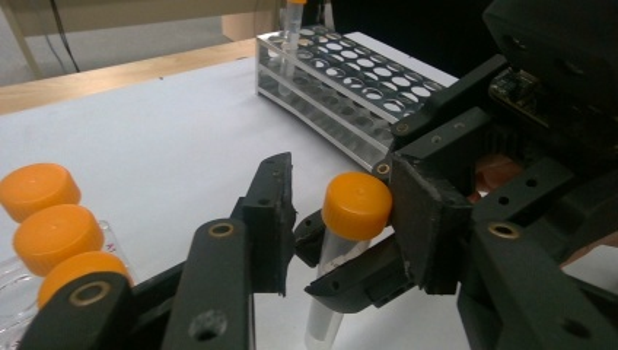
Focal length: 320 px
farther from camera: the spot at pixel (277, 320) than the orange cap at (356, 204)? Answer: yes
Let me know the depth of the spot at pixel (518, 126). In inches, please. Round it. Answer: 5 in
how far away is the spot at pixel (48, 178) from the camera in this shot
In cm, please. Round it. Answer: 11 cm
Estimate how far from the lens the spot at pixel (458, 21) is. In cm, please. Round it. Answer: 102 cm
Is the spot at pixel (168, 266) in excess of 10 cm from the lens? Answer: yes
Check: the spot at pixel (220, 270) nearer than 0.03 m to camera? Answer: no
